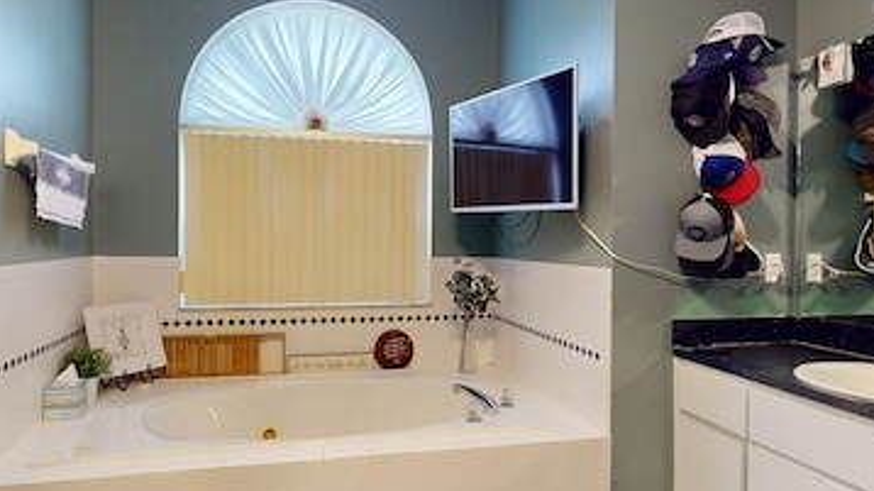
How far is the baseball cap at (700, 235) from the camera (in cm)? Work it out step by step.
Edges: (704, 193), (704, 277)
Real size ≈ 30.1 cm
Apparent size = 277 - 193 = 84 px
Focal length ≈ 570 px
Depth = focal length * real size / apparent size = 570 * 30.1 / 84 = 204.2 cm
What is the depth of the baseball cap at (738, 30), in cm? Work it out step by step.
Edges: (703, 39), (784, 44)
Real size ≈ 28.3 cm
Apparent size = sqrt((784 - 703)^2 + (44 - 39)^2) = 81 px
Depth = focal length * real size / apparent size = 570 * 28.3 / 81 = 199.1 cm
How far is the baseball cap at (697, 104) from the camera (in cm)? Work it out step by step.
Edges: (705, 75), (705, 146)
Real size ≈ 25.5 cm
Apparent size = 146 - 75 = 71 px
Depth = focal length * real size / apparent size = 570 * 25.5 / 71 = 204.7 cm
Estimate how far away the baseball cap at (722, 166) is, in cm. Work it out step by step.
Edges: (717, 141), (740, 205)
Real size ≈ 24.6 cm
Apparent size = sqrt((740 - 717)^2 + (205 - 141)^2) = 68 px
Depth = focal length * real size / apparent size = 570 * 24.6 / 68 = 206.2 cm
